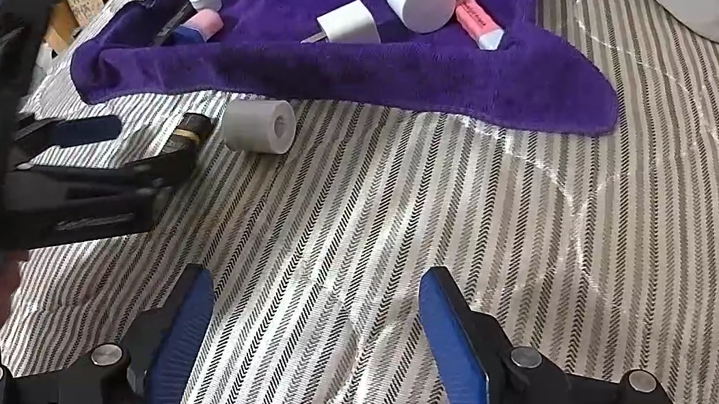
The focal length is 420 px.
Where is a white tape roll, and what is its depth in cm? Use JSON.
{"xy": [253, 124], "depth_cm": 22.0}
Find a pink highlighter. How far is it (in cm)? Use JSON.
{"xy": [473, 16], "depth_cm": 21.9}
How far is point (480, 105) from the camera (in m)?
0.190
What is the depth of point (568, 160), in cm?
16.8
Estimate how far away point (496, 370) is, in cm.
7.2
